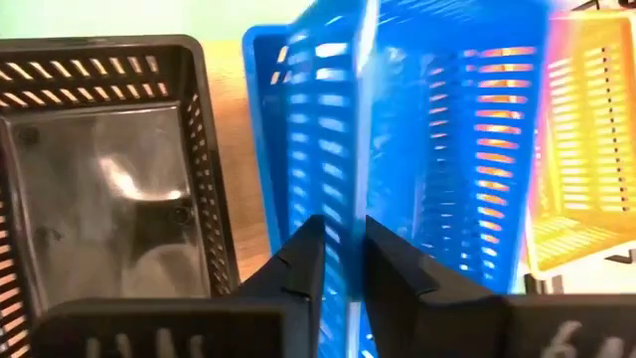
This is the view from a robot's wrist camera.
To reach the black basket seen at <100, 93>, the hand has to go left.
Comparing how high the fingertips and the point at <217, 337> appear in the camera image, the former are higher.
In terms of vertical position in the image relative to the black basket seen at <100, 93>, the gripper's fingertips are further down.
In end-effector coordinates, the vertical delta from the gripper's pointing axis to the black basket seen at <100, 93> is 3.9 centimeters up.
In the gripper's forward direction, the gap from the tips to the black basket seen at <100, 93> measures 6.5 centimeters.
